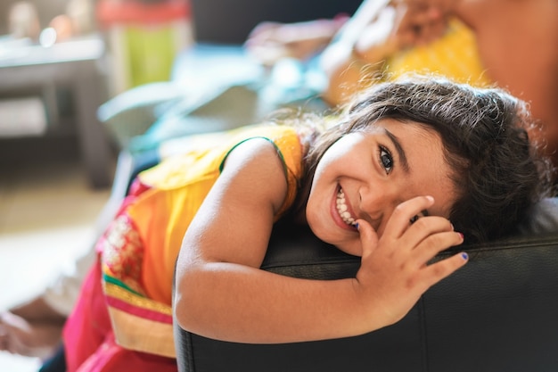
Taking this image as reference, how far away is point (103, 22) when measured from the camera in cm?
305

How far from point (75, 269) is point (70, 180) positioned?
57.2 inches

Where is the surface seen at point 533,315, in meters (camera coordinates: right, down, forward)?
(0.30, 0.15, 0.76)

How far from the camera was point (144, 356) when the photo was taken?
1.03 meters

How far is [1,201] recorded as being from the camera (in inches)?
100

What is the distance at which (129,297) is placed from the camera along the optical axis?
1.03 meters

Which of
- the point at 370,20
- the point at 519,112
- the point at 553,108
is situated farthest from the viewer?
the point at 370,20

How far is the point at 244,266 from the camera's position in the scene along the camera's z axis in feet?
2.55

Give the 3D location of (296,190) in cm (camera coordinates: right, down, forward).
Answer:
(3, 1, 101)

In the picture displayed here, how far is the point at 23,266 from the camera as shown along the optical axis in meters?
2.01

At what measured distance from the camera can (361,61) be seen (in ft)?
5.13

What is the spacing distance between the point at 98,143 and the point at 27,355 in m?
1.36

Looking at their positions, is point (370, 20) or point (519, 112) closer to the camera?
point (519, 112)

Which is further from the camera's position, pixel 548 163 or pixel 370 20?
pixel 370 20

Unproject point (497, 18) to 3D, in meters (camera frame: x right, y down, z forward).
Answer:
(0.47, -0.36, 1.37)

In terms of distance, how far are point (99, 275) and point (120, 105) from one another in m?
0.83

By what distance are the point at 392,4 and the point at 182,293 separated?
42.0 inches

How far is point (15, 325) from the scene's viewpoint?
138cm

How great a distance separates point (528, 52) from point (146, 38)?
7.08ft

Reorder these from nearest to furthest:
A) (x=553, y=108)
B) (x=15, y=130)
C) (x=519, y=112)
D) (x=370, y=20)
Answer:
(x=519, y=112) < (x=553, y=108) < (x=370, y=20) < (x=15, y=130)

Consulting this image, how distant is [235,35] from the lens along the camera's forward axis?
2.89 meters

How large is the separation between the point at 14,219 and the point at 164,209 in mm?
1458

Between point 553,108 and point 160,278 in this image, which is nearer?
point 160,278
